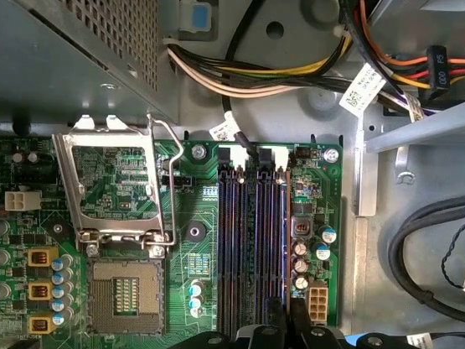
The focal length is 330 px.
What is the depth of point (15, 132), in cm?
18.2
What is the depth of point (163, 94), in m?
0.156
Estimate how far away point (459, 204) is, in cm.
18.6
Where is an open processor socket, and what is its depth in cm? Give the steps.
Position in the image: (121, 289)
Edges: (89, 296), (163, 296)
Apparent size = 163 - 89 = 74 px
Actual size ~ 4.1 cm
Distance = focal length * actual size / apparent size = 330 * 4.1 / 74 = 18.3 cm
